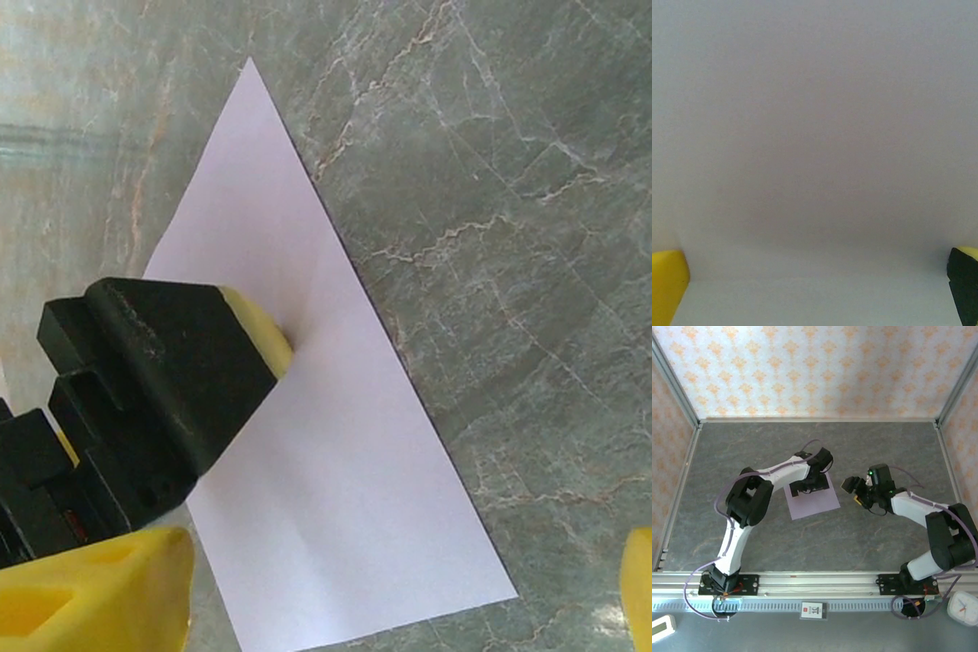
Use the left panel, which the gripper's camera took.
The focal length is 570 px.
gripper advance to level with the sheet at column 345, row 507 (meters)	0.085
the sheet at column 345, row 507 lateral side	left
